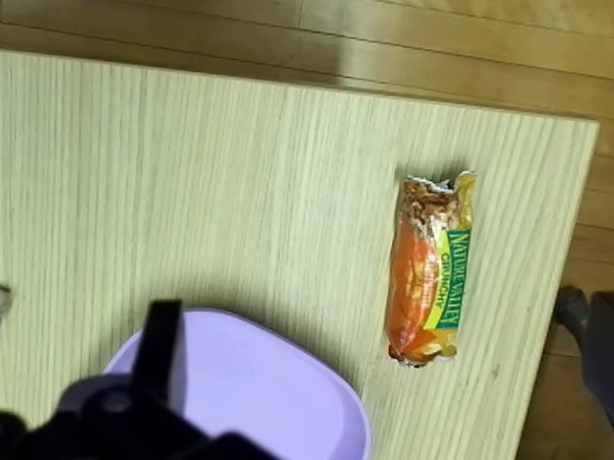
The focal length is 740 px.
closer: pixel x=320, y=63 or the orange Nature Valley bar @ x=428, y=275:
the orange Nature Valley bar @ x=428, y=275
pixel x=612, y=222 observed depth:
1.277 m
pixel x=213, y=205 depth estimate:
0.467 m
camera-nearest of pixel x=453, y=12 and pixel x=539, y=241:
pixel x=539, y=241
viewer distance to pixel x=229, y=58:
1.144 m
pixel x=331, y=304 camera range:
0.494 m
